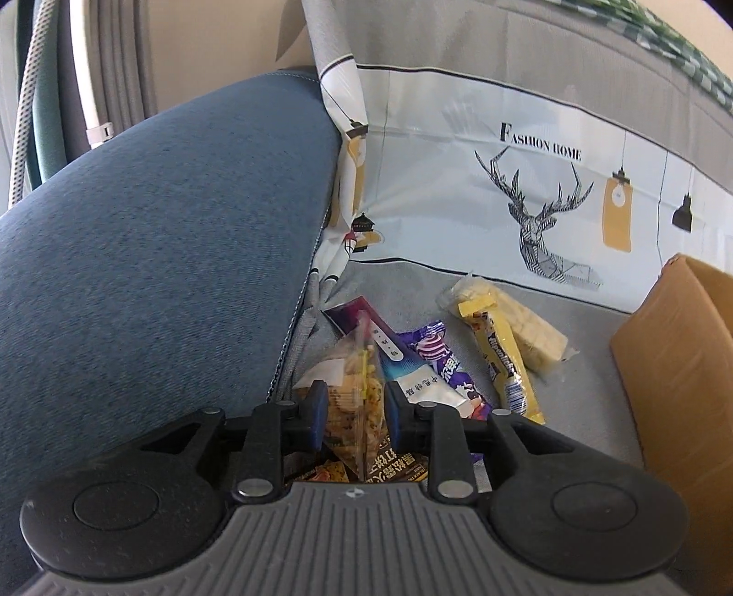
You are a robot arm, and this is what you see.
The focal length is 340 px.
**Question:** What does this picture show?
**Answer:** It shows a black gripper in front of several wrapped snacks on grey fabric, between a blue padded surface and a cardboard box.

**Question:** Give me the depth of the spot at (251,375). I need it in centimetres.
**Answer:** Somewhere near 16.0 cm.

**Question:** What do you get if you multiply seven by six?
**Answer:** Forty-two

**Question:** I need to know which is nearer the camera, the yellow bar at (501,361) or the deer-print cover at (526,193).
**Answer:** The yellow bar is nearer.

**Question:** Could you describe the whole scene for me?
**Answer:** A black two-fingered gripper reaches toward a small pile of packaged snacks lying on a grey fabric surface. A blue padded piece of furniture fills the left side, and an open cardboard box stands on the right. Behind the snacks is a pale cloth printed with a deer, hanging lamps and the words "Fashion Home".

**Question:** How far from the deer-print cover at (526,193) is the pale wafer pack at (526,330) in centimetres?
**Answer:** About 23.9 cm apart.

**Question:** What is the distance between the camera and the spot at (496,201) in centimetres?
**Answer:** The spot at (496,201) sits about 41.2 cm away.

